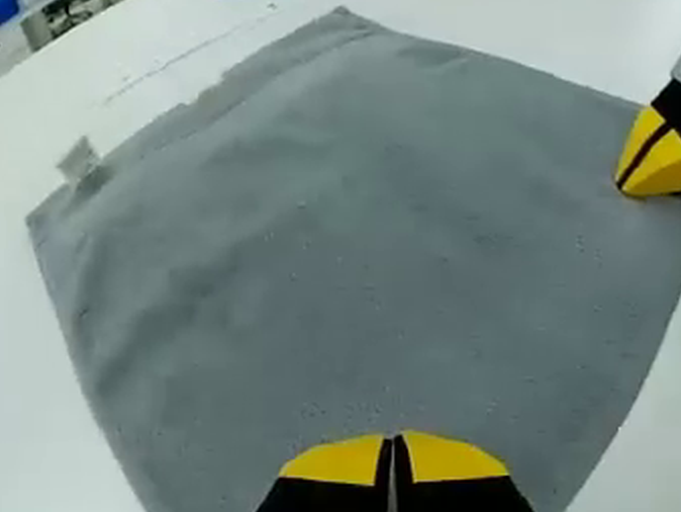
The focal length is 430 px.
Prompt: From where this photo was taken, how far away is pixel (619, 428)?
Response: Approximately 12.6 centimetres

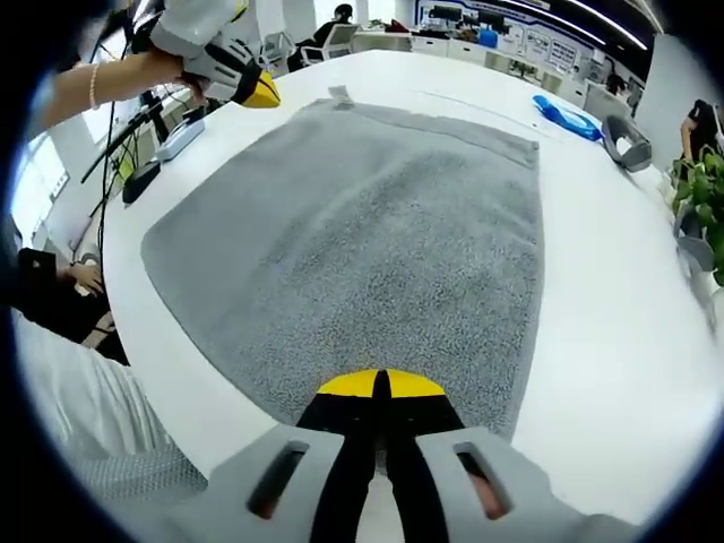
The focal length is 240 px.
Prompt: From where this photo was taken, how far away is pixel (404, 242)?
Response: Approximately 16.7 centimetres

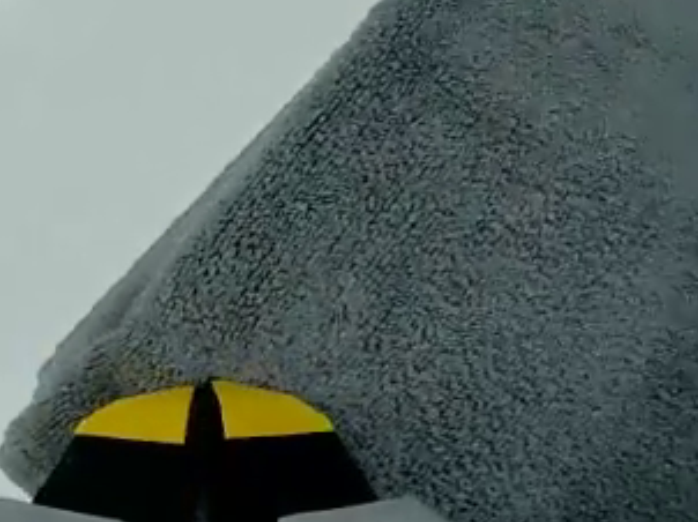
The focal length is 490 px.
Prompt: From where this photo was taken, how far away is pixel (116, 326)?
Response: Approximately 11.9 centimetres

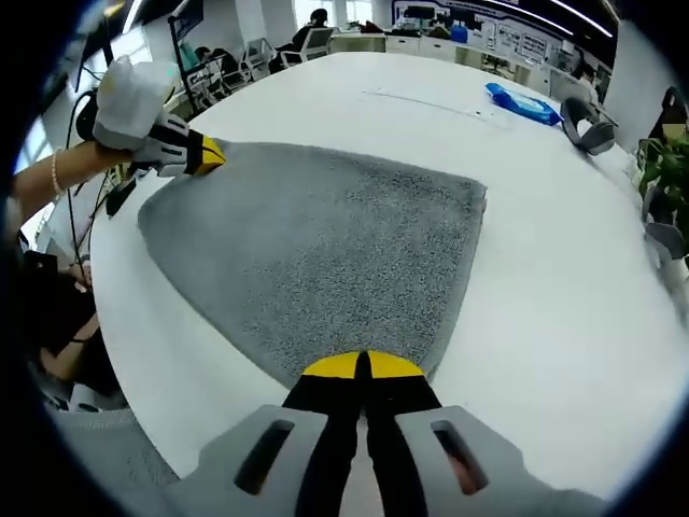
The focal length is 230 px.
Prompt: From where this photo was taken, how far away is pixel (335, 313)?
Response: Approximately 12.3 centimetres

